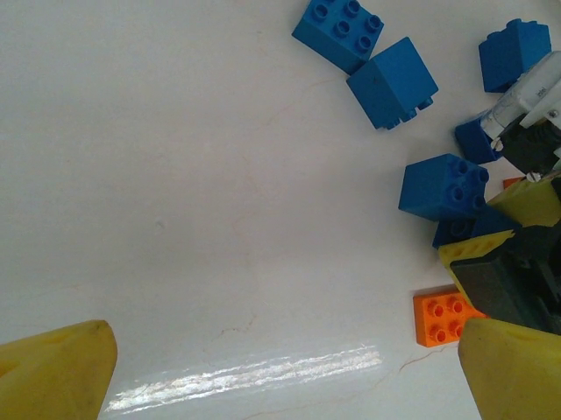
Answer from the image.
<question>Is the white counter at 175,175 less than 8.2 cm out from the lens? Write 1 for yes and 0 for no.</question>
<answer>0</answer>
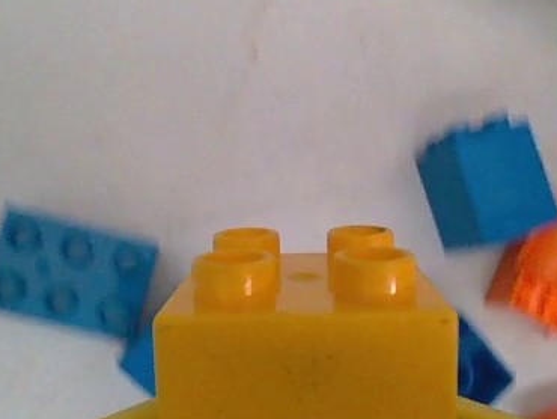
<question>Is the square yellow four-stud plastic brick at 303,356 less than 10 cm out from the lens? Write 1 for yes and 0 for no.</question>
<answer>1</answer>
